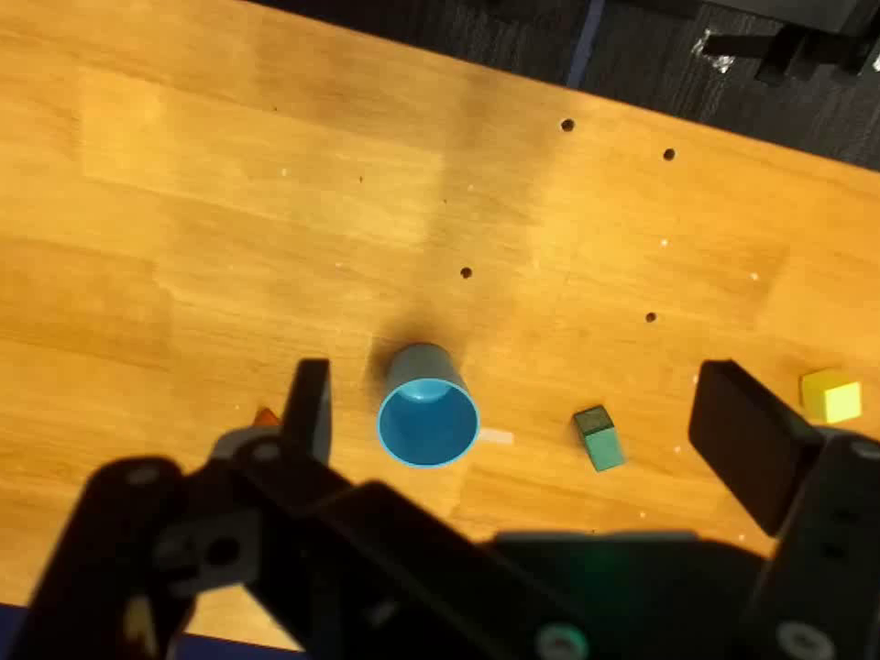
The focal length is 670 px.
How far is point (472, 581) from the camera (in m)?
0.078
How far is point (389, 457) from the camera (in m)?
0.618
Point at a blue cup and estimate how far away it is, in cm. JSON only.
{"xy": [427, 423], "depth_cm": 57.9}
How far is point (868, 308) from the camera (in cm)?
55.4
